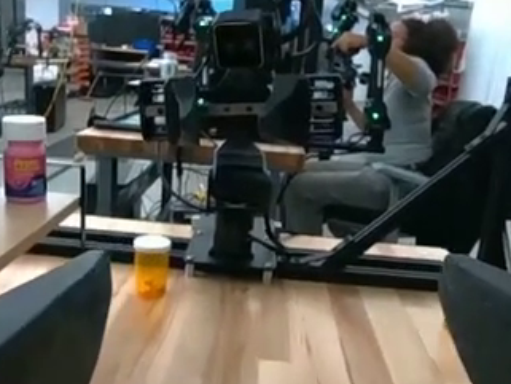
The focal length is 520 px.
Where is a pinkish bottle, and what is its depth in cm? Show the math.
Pixel: (23, 128)
Endpoints: (23, 115), (25, 202)
Apparent size = √((25 − 23)² + (202 − 115)²) = 87 px
Real size ≈ 8.4 cm
Depth = focal length × real size / apparent size = 520 × 8.4 / 87 = 50.2 cm
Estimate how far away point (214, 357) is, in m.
0.54
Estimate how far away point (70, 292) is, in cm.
8.4
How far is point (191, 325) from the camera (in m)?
0.60
